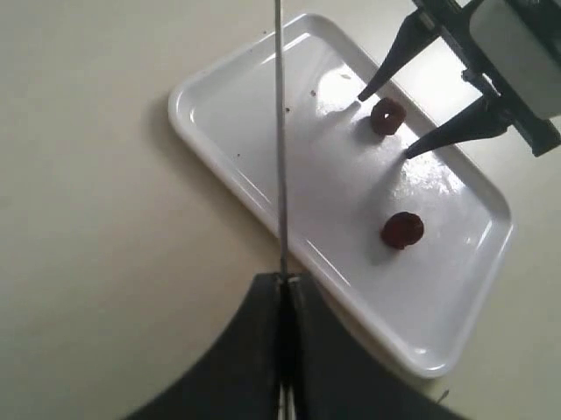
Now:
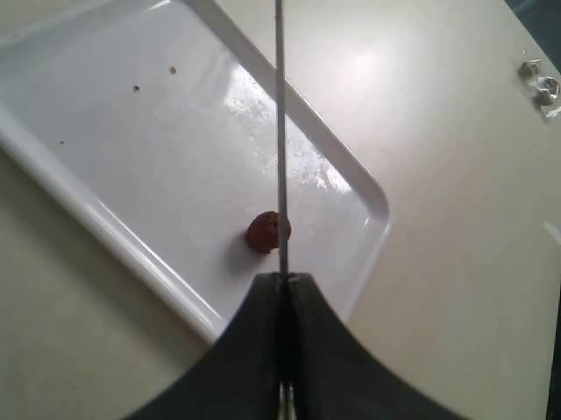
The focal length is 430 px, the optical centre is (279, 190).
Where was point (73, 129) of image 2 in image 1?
[245, 144]
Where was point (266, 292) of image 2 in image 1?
on the gripper
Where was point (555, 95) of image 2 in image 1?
out of view
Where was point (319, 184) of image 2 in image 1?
[442, 189]
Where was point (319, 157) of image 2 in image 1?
[440, 164]
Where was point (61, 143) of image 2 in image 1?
[238, 155]
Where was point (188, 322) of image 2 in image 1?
[342, 302]
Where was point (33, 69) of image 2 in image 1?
[215, 98]
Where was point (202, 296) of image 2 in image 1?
[351, 282]
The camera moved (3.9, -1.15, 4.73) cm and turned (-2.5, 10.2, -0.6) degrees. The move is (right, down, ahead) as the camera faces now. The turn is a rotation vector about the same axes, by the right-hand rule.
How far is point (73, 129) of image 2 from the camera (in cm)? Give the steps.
In image 1: (245, 144)
Lens distortion: small
Without the rotation = (245, 144) rotated by (2.5, -10.2, 0.6) degrees = (166, 122)
Parallax in x = 166 − 73 = 93 px
Pixels from centre = 166 − 279 = -113 px
Depth = (focal length × move right − pixels from centre × move ahead) ÷ parallax = (430 × 3.9 − (-113) × 4.73) ÷ 93 = (1677 − (-534.49)) ÷ 93 = 2211.49 ÷ 93 = 23.8 cm
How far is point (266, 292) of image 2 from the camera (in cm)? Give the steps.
In image 1: it moves with the camera, so can't triangulate
Depth by eye ≈ 10.2 cm
